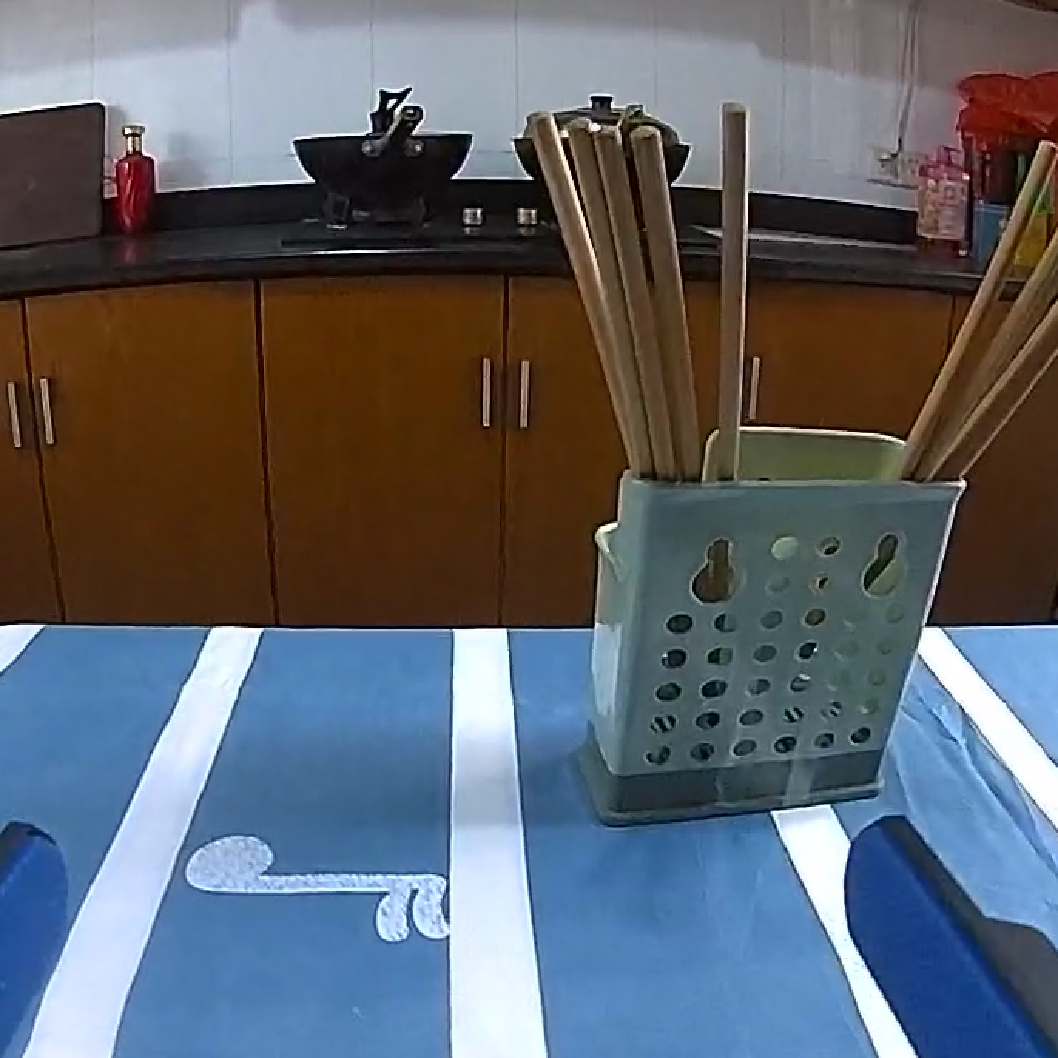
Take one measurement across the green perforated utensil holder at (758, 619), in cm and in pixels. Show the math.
True size ≈ 15.4 cm
Edge pixels: (759, 808), (785, 429)
Apparent size = sqrt((785 - 759)^2 + (808 - 429)^2) = 380 px
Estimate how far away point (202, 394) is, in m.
1.43
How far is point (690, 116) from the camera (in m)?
1.83
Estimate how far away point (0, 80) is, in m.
1.68
